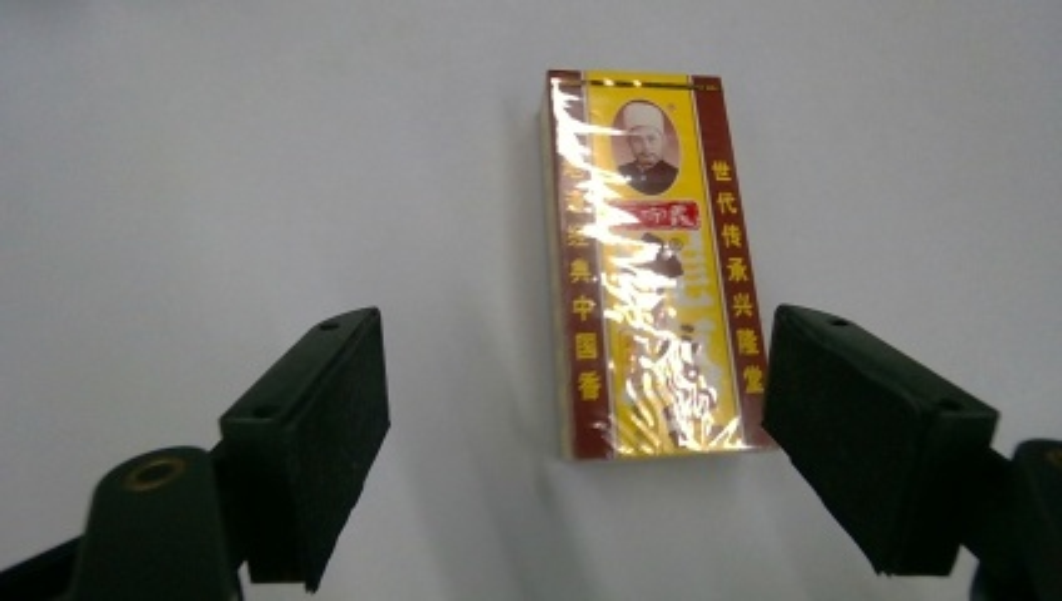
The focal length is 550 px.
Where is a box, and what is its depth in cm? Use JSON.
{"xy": [662, 354], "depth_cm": 15.9}
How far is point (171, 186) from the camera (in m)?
0.175
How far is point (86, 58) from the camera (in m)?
0.180
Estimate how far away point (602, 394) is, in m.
0.154
